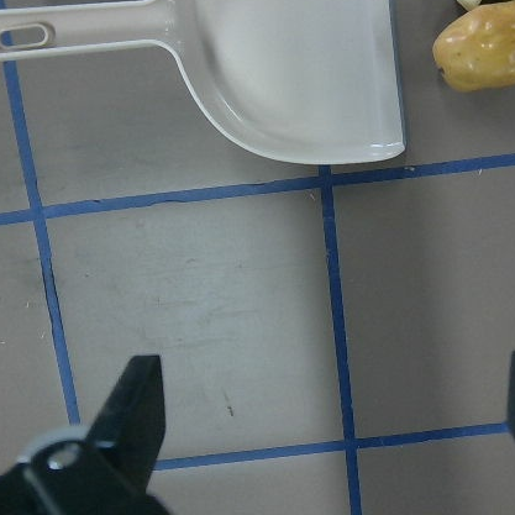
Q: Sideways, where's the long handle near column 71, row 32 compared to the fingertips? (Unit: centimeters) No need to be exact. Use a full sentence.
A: To be in line with the long handle near column 71, row 32, the fingertips should slide 16 cm left.
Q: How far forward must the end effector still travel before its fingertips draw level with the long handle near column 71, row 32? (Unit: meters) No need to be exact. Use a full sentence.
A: Projected onto the approach axis, the distance from the fingertips to the long handle near column 71, row 32 comes to 0.24 m.
